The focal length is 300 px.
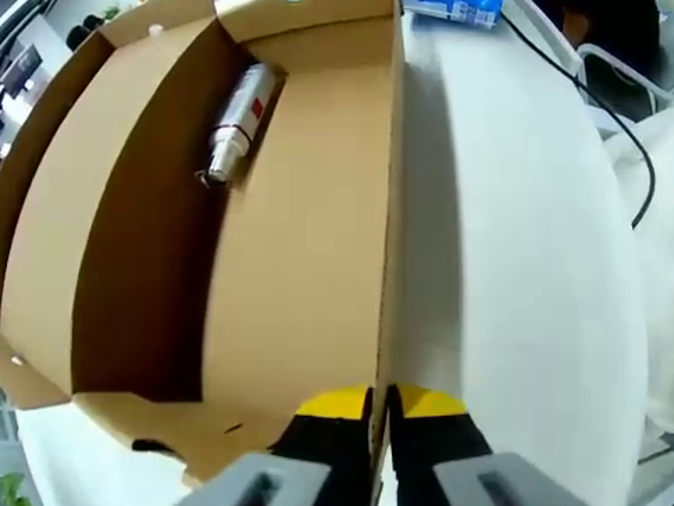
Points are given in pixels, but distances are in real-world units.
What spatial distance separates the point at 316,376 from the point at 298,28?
0.258 metres

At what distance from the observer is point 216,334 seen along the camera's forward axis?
180mm

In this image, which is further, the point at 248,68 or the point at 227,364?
the point at 248,68

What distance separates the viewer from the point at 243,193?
0.209 meters

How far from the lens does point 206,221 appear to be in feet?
0.691

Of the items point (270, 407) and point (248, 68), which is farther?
point (248, 68)

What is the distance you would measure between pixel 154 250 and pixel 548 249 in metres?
0.248

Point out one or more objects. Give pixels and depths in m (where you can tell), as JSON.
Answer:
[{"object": "silver bottle", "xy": [236, 124], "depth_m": 0.194}, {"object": "white table", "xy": [507, 255], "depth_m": 0.147}, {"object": "shoe box", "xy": [285, 267], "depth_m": 0.180}, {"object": "black cable", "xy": [623, 124]}]

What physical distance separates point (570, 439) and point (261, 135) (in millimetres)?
309

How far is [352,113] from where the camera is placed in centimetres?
20.5

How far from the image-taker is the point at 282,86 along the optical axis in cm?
24.1

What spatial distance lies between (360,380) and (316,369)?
0.026 meters

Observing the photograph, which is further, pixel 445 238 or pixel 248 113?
pixel 248 113

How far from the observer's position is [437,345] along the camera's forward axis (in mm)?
144

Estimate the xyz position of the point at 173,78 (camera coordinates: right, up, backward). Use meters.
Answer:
(-0.124, 0.125, -0.161)

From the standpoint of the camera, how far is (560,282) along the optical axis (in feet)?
0.436

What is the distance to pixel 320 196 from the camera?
18.9 centimetres

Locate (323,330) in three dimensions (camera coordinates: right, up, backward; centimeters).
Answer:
(-0.8, -4.3, -16.1)
